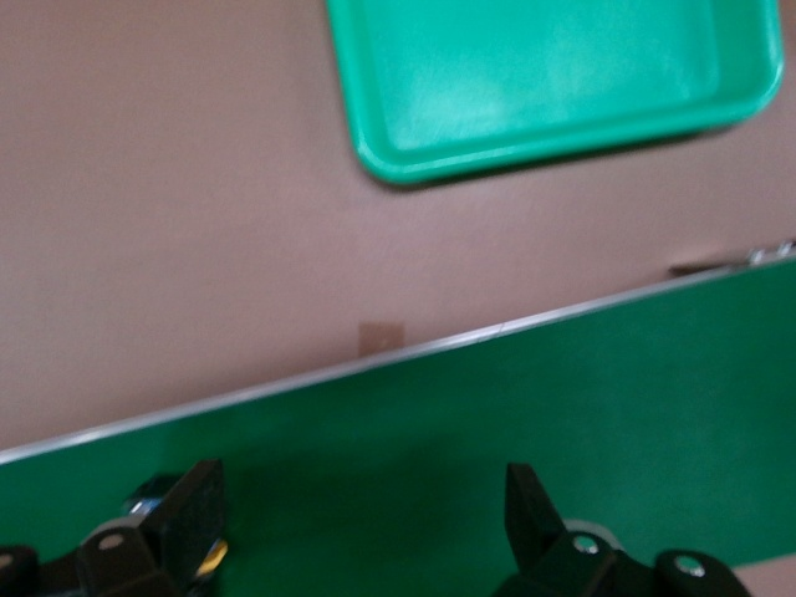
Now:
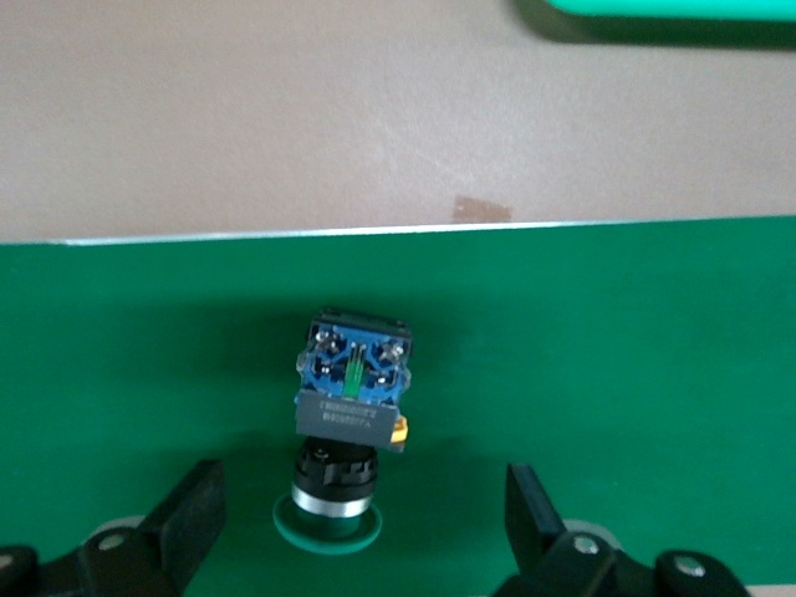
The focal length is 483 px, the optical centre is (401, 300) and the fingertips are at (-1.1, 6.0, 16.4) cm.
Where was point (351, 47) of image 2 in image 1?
[251, 232]
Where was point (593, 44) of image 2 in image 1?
[433, 188]
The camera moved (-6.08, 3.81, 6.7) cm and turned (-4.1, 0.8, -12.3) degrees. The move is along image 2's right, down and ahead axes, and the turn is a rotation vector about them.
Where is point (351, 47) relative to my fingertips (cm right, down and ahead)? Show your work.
In image 1: (251, 232)
Lens distortion: small
Without the rotation = (251, 232) rotated by (4.1, -0.8, 12.3) degrees = (263, 164)
Disparity in y = 164 − 47 = 117 px
Pixels from centre = 164 − 300 = -136 px
Depth = (focal length × move down − pixels from centre × move ahead) / disparity = (483 × 3.81 − (-136) × 6.7) / 117 = (1840.23 − (-911.2)) / 117 = 2751.43 / 117 = 23.5 cm
Right of the camera = (x − centre x) × depth / focal length = (351 − 401) × 23.5 / 483 = -2.4 cm
Down from the camera = (y − centre y) × depth / focal length = (47 − 300) × 23.5 / 483 = -12.3 cm
From the fingertips = (right, down, depth) − fingertips = (-2.4, -12.3, 23.5) − (-1.1, 6.0, 16.4) = (-1.3, -18.3, 7.1) cm
Between the fingers? no
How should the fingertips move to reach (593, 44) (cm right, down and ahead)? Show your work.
In image 1: (433, 188)
Lens distortion: small
Without the rotation = (433, 188) rotated by (4.1, -0.8, 12.3) degrees = (454, 160)
Disparity in x = 454 − 593 = -139 px
Pixels from centre = 454 − 401 = 53 px
Depth = (focal length × move right − pixels from centre × move ahead) / disparity = (483 × (-6.08) − 53 × 6.7) / (-139) = (-2936.64 − 355.1) / (-139) = -3291.74 / (-139) = 23.7 cm
Right of the camera ≈ 9.6 cm
Down from the camera ≈ -12.7 cm
From the fingertips = (right, down, depth) − fingertips = (9.6, -12.7, 23.7) − (-1.1, 6.0, 16.4) = (10.7, -18.7, 7.3) cm
Between the fingers? no
